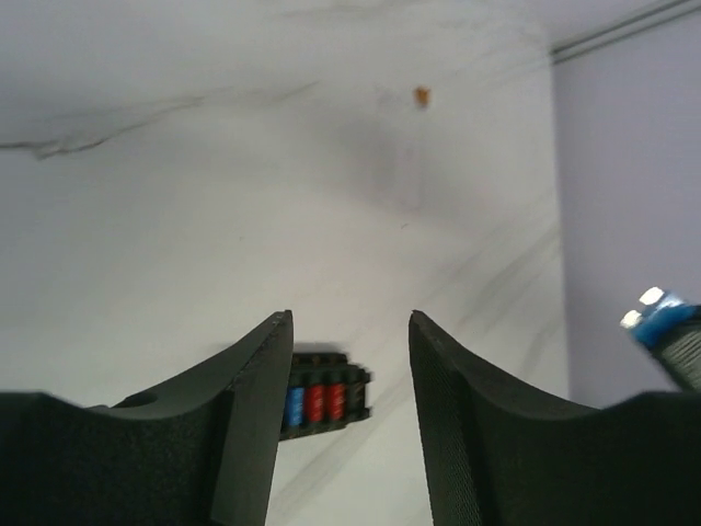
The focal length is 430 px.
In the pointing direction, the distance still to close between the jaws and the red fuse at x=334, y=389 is 2.4 cm.
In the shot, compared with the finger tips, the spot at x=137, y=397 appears lower.
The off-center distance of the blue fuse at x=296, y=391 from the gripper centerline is 2.3 cm left.
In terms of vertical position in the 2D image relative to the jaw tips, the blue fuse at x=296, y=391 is further down.
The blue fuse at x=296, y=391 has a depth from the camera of 23.2 cm.
